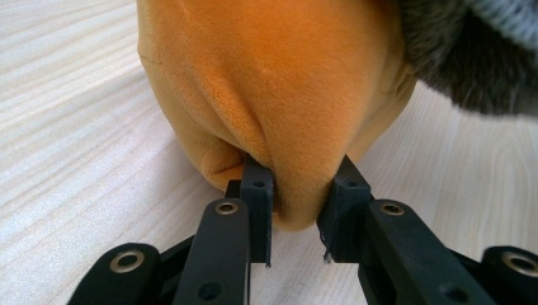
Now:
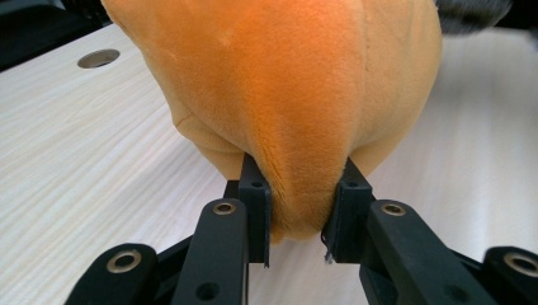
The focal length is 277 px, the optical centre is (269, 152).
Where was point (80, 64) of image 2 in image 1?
out of view
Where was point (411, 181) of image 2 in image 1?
[380, 162]
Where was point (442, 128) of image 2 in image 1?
[417, 124]
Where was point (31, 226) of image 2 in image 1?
out of view
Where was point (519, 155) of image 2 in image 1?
[471, 167]
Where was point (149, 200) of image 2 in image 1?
[101, 99]
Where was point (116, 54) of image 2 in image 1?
out of view
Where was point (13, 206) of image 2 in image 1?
out of view
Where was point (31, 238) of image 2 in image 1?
out of view
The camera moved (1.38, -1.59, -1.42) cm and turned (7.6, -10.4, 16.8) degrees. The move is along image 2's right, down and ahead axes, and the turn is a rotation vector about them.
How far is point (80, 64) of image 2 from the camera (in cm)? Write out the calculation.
Match in image 1: out of view, so can't triangulate
Depth by eye ≈ 33.6 cm
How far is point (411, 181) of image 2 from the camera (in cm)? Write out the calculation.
Match in image 1: (380, 162)
Lens distortion: small
Corrected for the turn = (380, 162) rotated by (-7.6, 10.4, -16.8) degrees = (447, 157)
Disparity in x = 447 - 411 = 36 px
Pixels from centre = 447 - 269 = 178 px
Depth = (focal length × move right - pixels from centre × move ahead) / disparity = (277 × 1.38 - 178 × (-1.42)) / 36 = (382.26 - (-252.76)) / 36 = 635.02 / 36 = 17.6 cm
